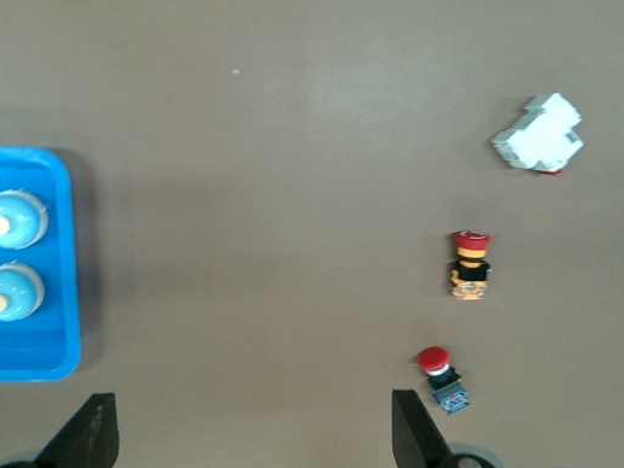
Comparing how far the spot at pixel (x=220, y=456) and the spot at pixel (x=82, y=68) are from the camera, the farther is the spot at pixel (x=220, y=456).
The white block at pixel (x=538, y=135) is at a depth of 0.523 meters.
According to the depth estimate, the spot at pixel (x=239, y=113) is 0.510 meters from the camera.
